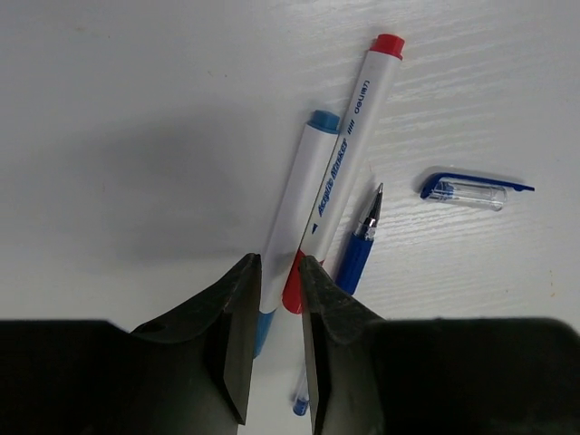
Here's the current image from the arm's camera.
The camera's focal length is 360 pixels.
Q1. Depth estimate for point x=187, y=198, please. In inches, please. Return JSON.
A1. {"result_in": 5.9}

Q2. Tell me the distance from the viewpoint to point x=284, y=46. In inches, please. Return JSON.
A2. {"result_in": 5.1}

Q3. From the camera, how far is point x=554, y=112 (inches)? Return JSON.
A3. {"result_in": 5.7}

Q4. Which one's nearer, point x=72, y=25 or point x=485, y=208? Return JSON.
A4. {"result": "point x=72, y=25"}

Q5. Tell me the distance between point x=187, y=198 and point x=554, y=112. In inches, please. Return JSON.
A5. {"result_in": 6.1}

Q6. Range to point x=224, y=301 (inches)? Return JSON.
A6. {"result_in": 3.7}

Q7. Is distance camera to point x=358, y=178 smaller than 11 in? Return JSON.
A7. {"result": true}

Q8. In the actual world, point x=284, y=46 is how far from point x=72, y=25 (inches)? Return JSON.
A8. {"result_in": 2.9}

